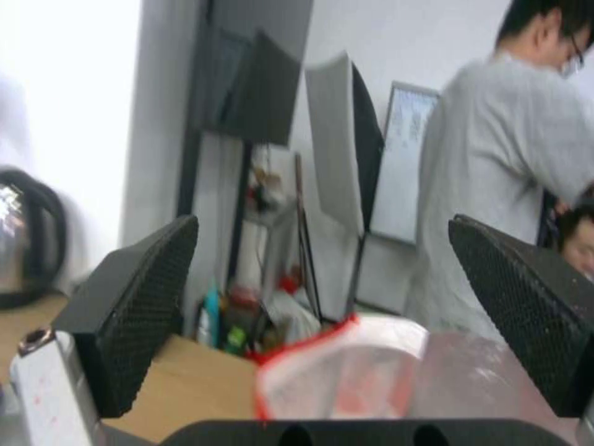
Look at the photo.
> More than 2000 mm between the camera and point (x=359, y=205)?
no
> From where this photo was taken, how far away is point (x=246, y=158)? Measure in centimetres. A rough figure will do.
Roughly 138 cm from the viewpoint.
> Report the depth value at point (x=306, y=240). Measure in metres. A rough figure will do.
I'd estimate 2.75 m.
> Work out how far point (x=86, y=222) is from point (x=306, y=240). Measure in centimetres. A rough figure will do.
I get 208 cm.
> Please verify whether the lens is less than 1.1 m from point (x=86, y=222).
yes
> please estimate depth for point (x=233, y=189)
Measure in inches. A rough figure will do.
About 54 in.
